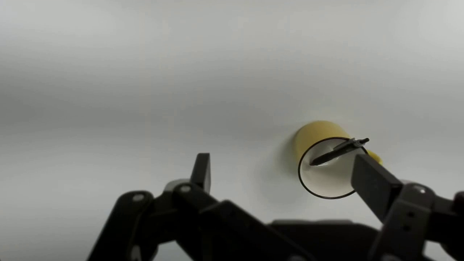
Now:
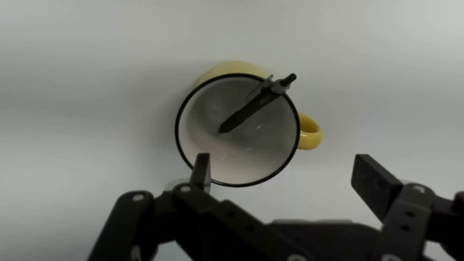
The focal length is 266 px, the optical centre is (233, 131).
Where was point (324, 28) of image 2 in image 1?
[377, 96]
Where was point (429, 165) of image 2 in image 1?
out of view
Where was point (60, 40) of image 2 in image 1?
[216, 120]
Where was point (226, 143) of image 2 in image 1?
[320, 172]
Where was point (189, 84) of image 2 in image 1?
[291, 137]
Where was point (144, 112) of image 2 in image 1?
[262, 156]
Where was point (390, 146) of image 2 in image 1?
[434, 166]
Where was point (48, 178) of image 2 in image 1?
hidden
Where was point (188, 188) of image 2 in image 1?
on the gripper
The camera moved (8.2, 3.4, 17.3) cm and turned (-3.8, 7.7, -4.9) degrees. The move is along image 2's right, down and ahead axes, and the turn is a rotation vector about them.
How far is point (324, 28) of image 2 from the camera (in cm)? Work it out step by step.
Match in image 1: (377, 96)
Lens distortion: small
Corrected for the turn = (377, 96) rotated by (3.8, -7.7, 4.9) degrees = (338, 91)
Shift in y = 91 - 28 = 63 px
Pixels from centre = 91 - 131 = -40 px
Depth = (focal length * move down - pixels from centre * move ahead) / shift = (266 * 3.4 - (-40) * 17.3) / 63 = (904.4 - (-692)) / 63 = 1596.4 / 63 = 25.3 cm
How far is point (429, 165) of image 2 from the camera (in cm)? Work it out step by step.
Match in image 1: out of view, so can't triangulate
Estimated depth ~ 32.8 cm
